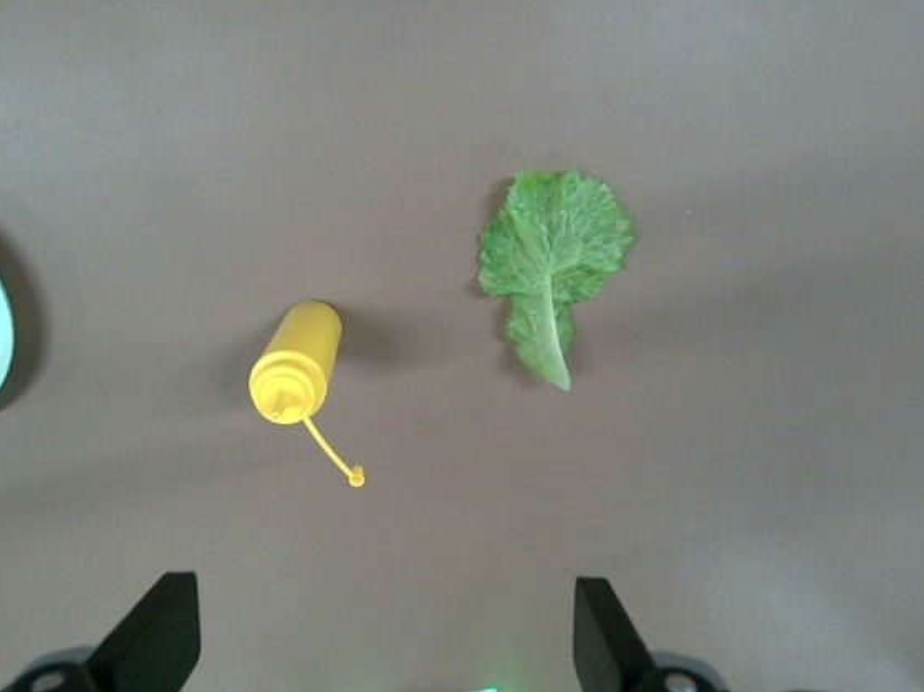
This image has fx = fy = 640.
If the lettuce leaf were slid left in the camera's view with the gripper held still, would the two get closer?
yes

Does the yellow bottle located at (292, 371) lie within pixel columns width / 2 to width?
no

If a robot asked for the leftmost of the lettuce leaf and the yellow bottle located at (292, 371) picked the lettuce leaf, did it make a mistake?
yes

